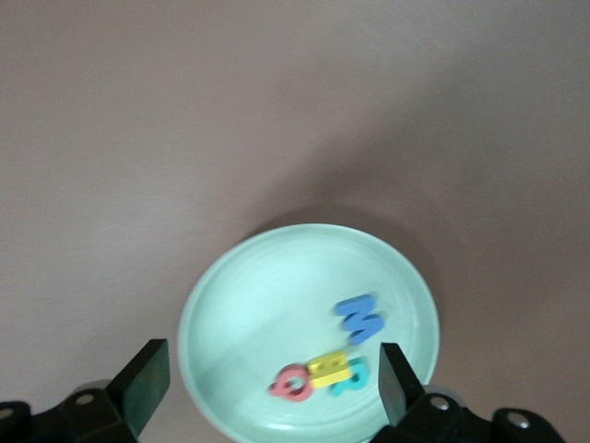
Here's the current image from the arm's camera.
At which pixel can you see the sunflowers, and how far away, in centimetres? No sunflowers in view, so I can't say.
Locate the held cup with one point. I can't spot any held cup.
